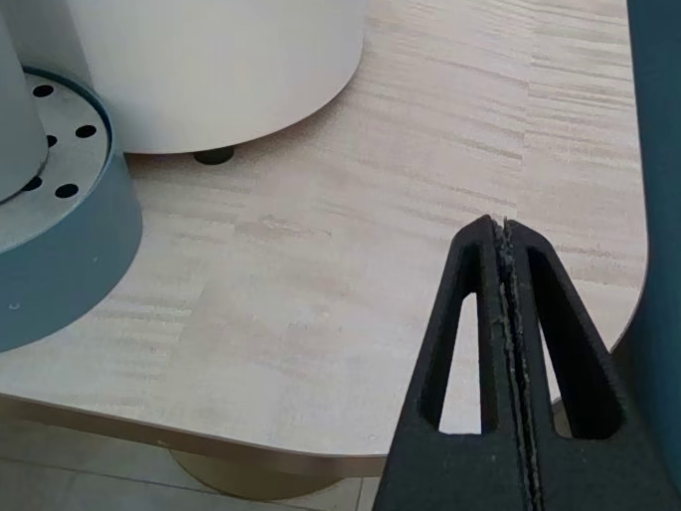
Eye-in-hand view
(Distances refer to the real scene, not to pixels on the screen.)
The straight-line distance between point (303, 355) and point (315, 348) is 0.6cm.
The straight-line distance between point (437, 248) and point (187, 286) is 11.4cm.
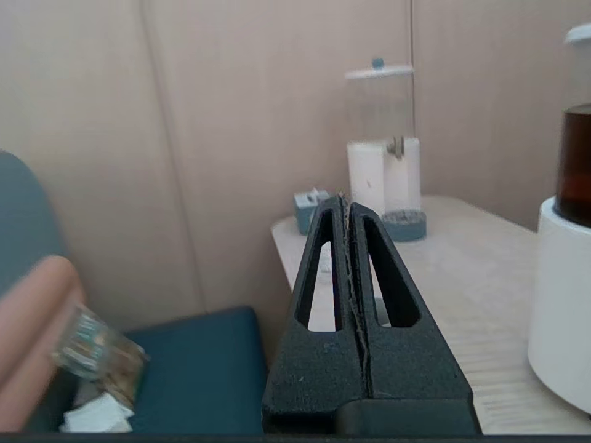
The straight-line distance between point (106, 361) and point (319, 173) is 86.5cm.
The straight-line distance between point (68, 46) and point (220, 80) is 42.2cm.
